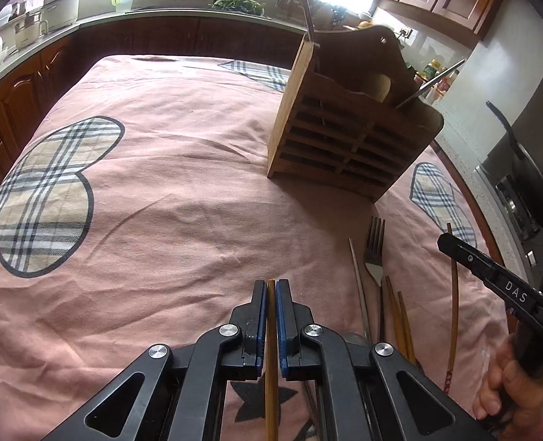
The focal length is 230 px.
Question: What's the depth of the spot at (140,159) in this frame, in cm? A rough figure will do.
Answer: 19

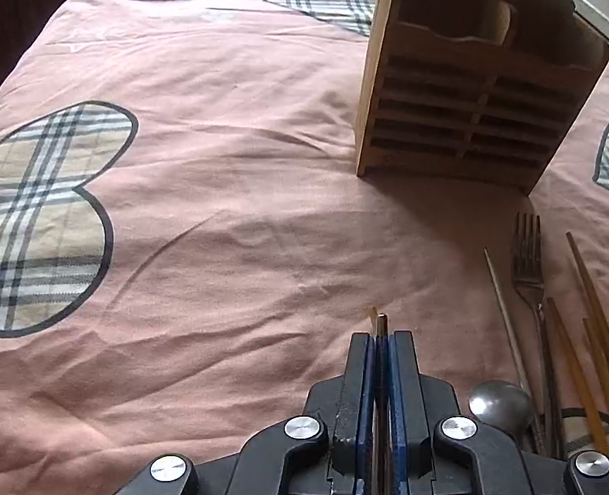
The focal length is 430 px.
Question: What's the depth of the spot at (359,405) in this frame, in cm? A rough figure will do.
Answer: 8

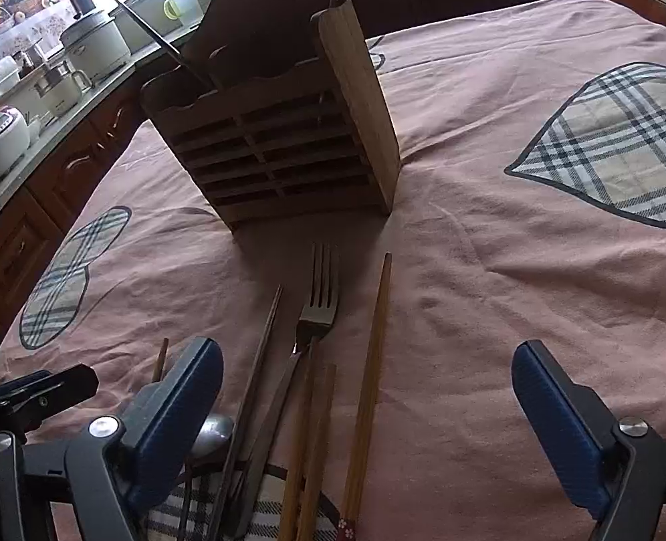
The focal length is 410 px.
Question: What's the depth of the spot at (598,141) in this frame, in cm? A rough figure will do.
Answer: 23

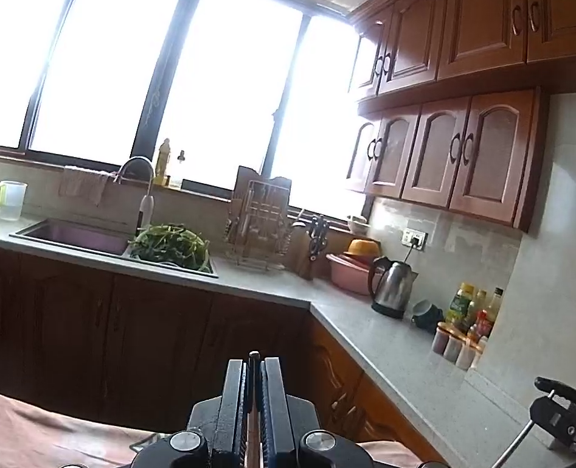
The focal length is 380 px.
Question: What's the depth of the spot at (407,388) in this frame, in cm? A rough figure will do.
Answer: 81

